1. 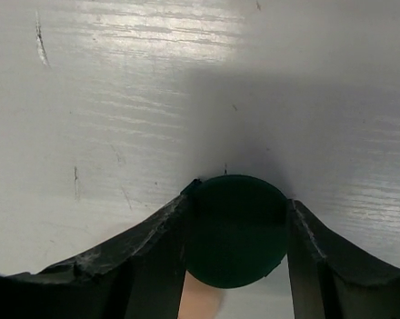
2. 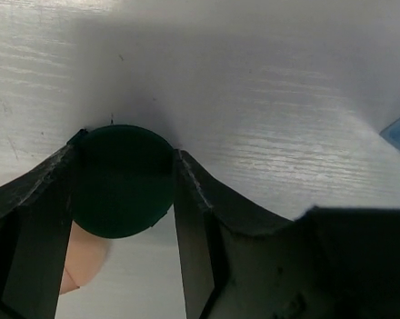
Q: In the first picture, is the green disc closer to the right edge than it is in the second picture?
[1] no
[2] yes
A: 2
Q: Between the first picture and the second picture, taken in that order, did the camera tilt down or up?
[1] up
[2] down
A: 2
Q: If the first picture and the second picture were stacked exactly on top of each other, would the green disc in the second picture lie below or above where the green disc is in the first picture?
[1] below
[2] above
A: 2
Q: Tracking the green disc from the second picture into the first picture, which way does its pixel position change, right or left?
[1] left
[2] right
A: 2
